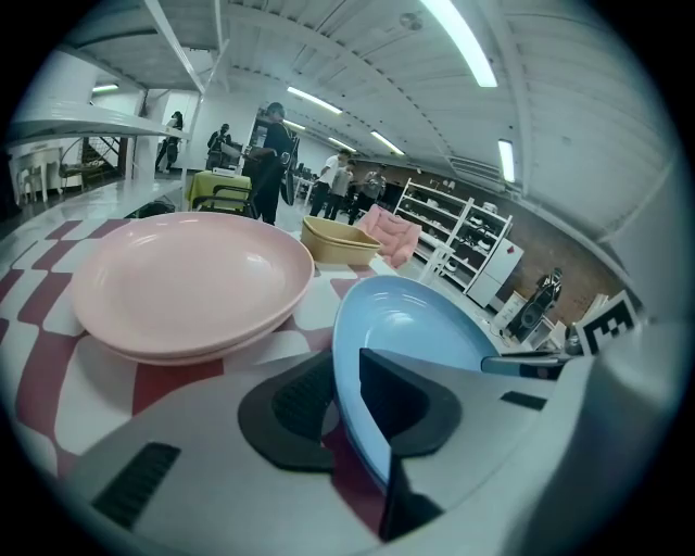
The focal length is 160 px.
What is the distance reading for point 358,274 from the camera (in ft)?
1.01

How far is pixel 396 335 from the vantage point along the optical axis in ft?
0.55

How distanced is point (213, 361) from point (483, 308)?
437.3 centimetres

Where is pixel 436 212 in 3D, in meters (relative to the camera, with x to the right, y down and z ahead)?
(2.476, -1.630, 3.956)

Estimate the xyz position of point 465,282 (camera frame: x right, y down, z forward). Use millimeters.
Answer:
(2864, 252, 3367)

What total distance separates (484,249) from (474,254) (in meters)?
0.29

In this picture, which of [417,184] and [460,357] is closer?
[460,357]

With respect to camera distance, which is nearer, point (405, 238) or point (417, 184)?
point (405, 238)

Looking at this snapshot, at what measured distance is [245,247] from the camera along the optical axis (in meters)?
0.23

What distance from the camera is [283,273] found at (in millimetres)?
204

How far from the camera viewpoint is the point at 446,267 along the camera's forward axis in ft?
11.87

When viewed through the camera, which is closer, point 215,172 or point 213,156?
point 215,172

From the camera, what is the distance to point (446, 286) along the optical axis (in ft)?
10.59

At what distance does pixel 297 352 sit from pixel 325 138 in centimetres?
656.4

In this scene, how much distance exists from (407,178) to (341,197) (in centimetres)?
273.6

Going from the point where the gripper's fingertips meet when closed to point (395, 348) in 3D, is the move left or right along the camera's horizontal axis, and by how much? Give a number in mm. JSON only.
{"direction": "right", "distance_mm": 45}

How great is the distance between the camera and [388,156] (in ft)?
16.24

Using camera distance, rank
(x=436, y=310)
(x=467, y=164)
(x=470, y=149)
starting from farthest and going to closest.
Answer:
(x=467, y=164)
(x=470, y=149)
(x=436, y=310)

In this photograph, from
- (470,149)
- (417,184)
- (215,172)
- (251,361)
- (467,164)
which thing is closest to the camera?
(251,361)

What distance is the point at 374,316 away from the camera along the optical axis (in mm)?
165

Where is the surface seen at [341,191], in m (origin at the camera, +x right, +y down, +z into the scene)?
(-0.065, -1.714, 3.265)

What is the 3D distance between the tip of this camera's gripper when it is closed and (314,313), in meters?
0.08

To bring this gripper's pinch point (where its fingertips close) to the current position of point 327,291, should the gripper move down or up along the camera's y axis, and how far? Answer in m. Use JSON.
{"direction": "up", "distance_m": 0.026}

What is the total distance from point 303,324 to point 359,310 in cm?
6.0

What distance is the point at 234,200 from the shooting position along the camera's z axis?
82.2cm

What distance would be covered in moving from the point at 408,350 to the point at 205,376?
184mm

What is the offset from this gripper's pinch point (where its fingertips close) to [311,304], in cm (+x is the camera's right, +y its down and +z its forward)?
(-4.8, -1.5, 8.1)
